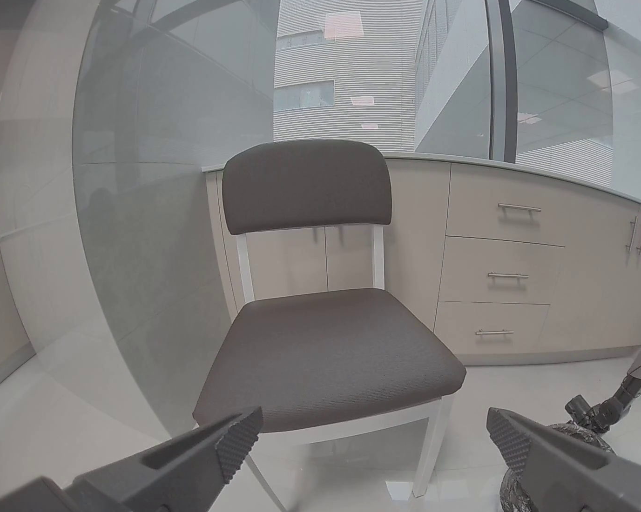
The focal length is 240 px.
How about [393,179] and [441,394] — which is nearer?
[441,394]

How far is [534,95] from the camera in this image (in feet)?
2.631

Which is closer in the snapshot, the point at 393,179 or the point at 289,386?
the point at 289,386

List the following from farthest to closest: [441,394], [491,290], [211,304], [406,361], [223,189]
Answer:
[211,304] → [491,290] → [223,189] → [406,361] → [441,394]

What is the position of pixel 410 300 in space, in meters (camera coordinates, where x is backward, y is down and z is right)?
(-0.757, 0.147, 0.299)

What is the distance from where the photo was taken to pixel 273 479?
0.481 meters

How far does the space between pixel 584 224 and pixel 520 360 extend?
0.626 meters

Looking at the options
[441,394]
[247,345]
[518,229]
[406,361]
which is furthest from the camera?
[518,229]

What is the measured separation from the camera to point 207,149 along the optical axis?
807 millimetres

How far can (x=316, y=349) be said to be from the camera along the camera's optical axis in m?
0.347

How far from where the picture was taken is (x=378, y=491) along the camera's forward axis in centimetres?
41.3

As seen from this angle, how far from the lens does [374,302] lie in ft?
1.643

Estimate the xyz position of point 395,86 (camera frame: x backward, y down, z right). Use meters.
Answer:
(-1.159, -0.949, 0.367)

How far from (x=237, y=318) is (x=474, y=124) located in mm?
1407

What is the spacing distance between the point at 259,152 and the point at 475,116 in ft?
3.910

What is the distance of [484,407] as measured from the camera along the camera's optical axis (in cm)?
60.1

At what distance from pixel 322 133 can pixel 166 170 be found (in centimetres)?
91.9

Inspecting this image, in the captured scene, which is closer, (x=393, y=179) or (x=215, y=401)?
(x=215, y=401)

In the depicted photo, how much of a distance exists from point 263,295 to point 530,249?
952 millimetres

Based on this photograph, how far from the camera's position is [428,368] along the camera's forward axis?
27.4 cm

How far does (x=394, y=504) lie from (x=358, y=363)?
463mm

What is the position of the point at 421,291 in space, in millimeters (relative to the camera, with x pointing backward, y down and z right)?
(-739, 112, 329)

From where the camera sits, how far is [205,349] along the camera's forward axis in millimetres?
790
